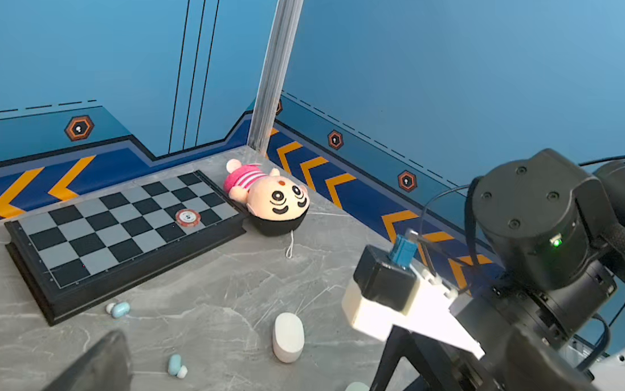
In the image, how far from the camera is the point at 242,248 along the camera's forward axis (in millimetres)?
693

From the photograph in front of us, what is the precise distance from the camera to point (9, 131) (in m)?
0.566

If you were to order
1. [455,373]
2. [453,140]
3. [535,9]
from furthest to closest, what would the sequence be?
[453,140] > [535,9] > [455,373]

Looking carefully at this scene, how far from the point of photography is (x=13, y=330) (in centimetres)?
48.0

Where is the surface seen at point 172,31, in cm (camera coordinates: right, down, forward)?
(-26.4, -28.9, 68.7)

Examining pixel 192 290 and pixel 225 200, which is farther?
pixel 225 200

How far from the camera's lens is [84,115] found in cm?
64.2

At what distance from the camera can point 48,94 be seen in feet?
1.901

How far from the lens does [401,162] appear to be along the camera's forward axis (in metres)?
0.845

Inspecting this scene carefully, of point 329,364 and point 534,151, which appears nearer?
point 329,364

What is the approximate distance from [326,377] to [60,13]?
606 millimetres

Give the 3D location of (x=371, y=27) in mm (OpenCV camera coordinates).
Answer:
(128, -345, 792)

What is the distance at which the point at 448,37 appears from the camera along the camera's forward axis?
71.2 cm

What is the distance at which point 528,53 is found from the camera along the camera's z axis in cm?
64.6

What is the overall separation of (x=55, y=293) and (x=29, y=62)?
305mm

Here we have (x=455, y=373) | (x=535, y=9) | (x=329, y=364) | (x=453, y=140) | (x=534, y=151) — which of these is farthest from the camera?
(x=453, y=140)

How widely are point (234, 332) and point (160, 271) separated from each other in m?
0.144

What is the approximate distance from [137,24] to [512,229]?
0.649 m

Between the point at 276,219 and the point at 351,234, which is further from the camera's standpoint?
the point at 351,234

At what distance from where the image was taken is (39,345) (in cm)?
47.7

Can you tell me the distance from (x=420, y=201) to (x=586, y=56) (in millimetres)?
399

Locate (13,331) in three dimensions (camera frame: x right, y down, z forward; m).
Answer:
(-0.348, 0.143, 0.480)

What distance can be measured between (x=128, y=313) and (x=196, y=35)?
48.1 centimetres
